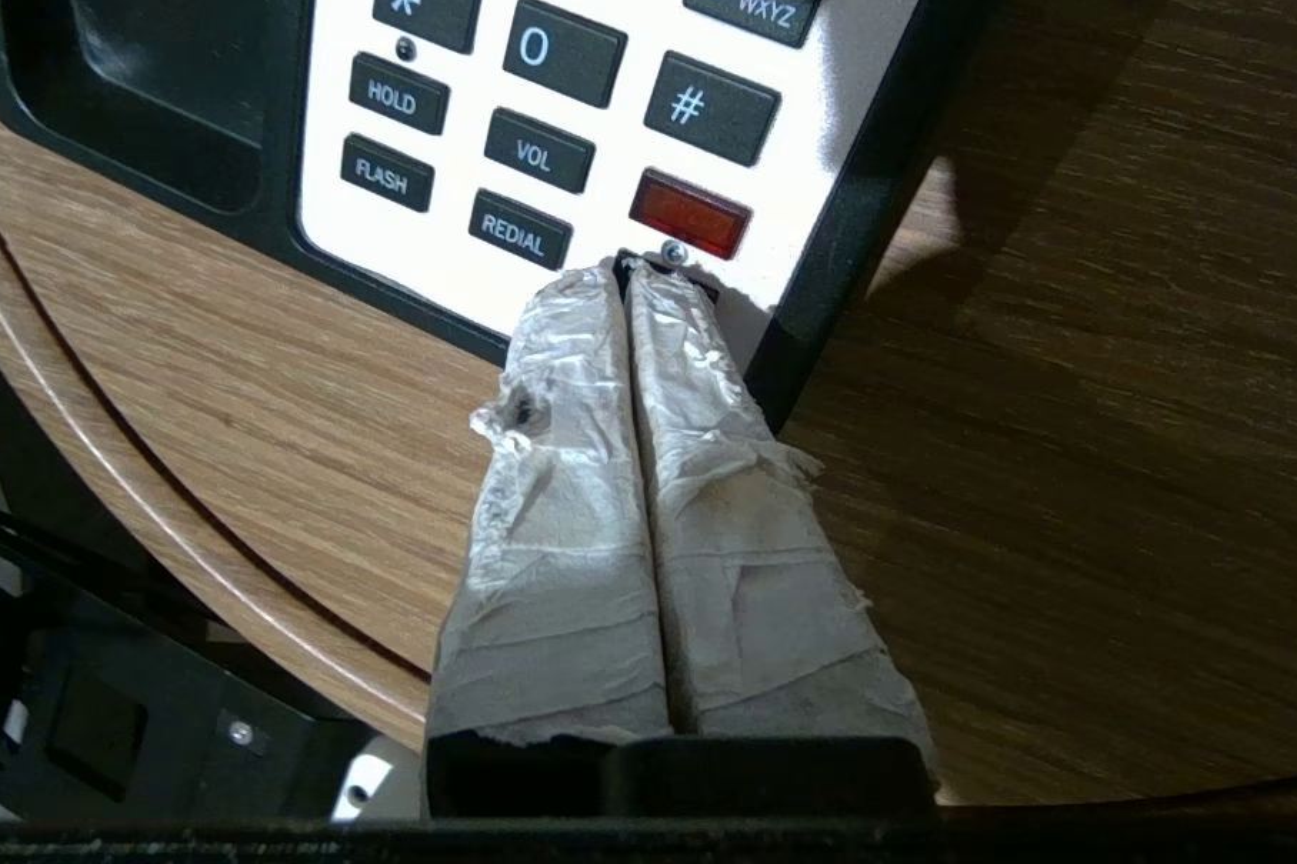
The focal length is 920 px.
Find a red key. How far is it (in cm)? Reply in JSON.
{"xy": [687, 213], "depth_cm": 11.5}
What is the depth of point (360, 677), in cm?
21.1
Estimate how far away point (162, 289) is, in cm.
19.4
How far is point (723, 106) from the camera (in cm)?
10.7
